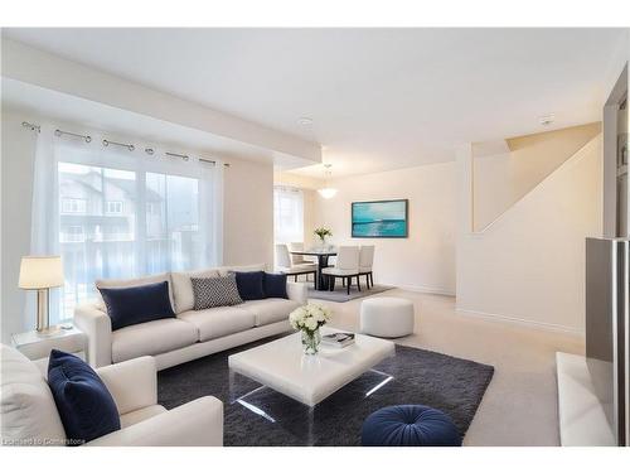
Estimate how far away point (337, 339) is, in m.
2.551
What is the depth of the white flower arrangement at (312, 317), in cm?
230.3
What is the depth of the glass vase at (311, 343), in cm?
234.6
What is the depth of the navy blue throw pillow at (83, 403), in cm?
117.8
